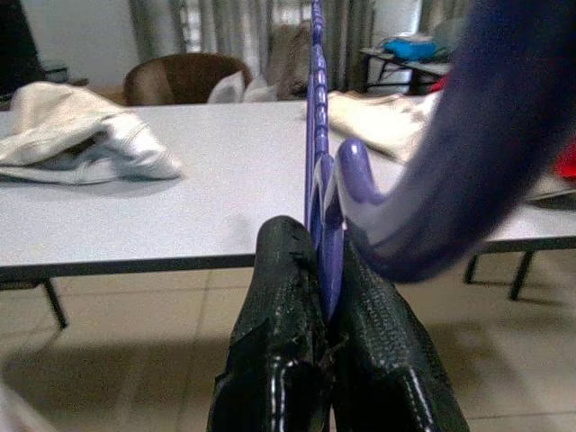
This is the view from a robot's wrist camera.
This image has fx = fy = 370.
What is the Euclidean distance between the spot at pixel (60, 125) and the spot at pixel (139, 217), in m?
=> 0.236 metres
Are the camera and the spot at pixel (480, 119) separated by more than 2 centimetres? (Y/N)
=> Y
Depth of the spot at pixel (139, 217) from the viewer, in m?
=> 0.413 metres
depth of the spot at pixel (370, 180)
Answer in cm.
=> 6.2 centimetres
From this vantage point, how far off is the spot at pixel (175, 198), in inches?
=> 17.9 inches
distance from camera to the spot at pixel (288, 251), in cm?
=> 7.2 centimetres
